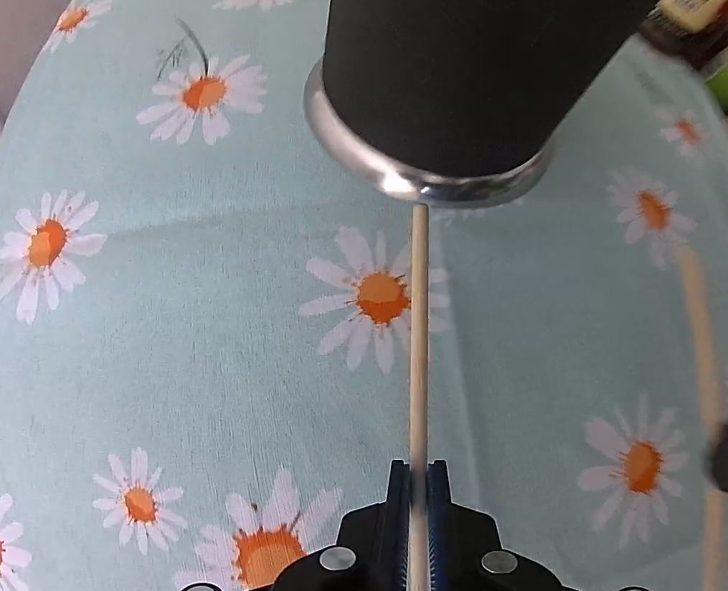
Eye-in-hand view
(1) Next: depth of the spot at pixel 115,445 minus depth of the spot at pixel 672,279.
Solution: Looks like -4.9cm.
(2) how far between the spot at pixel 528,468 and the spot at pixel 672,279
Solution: About 12.8cm, straight-line.
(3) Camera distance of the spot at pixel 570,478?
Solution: About 15.0cm from the camera.
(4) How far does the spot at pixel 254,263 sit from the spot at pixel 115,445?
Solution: About 8.6cm, straight-line.
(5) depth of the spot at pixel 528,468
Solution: Depth: 15.0cm.
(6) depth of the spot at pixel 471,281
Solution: About 17.2cm from the camera.
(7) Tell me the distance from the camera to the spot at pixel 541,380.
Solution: That's 16.2cm.
